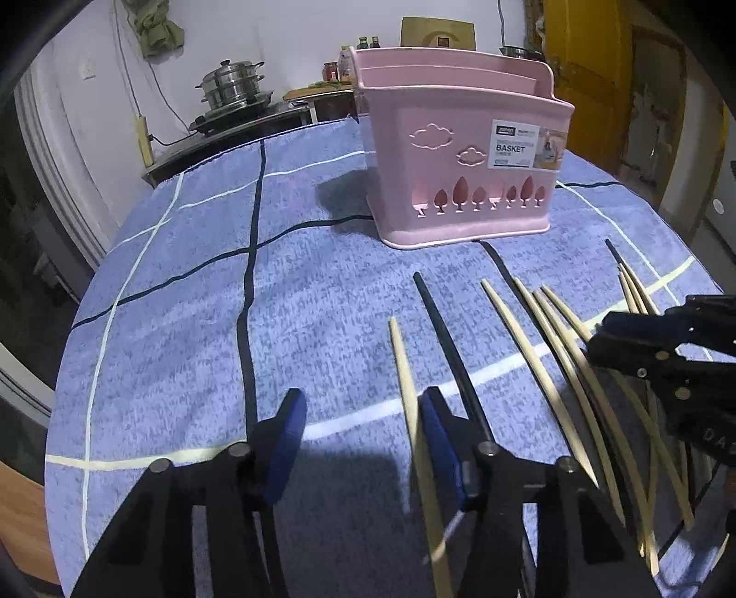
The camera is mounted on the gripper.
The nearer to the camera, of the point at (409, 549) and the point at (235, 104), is the point at (409, 549).
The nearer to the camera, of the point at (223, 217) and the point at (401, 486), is the point at (401, 486).
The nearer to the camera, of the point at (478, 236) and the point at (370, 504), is the point at (370, 504).
